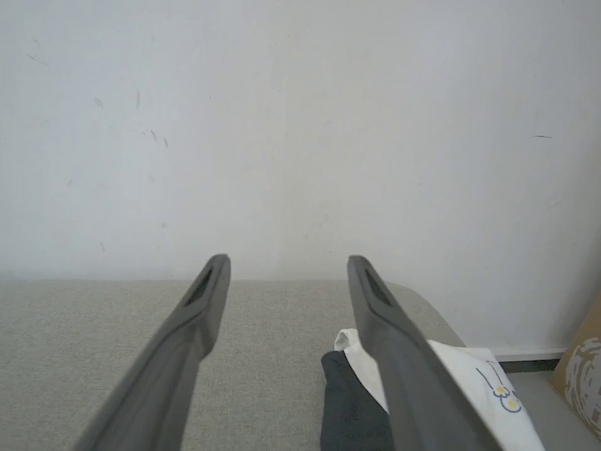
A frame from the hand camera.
viewer distance to point (444, 99): 19.1 inches.
farther from camera (point (46, 307) vs the small dark outline drawing at (496, 384)): Point (46, 307).
point (111, 186) distance from viewpoint: 20.4 inches.
point (80, 161) distance from viewpoint: 19.6 inches.
point (436, 241) depth value: 23.6 inches.
sensor-to-point (490, 376) distance: 11.6 inches.
point (30, 321) camera range: 13.9 inches.
the small dark outline drawing at (496, 384) to point (111, 186) dist: 23.6 inches.
